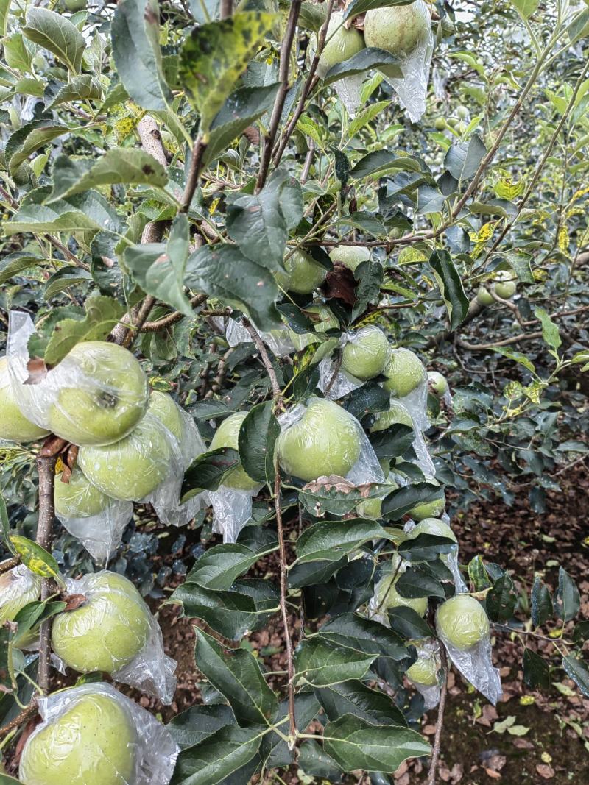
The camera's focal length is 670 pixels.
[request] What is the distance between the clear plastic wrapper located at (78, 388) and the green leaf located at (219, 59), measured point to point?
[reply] 28.2cm
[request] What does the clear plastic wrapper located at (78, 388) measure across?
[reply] 8.7cm
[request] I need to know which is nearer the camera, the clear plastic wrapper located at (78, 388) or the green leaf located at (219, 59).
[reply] The green leaf
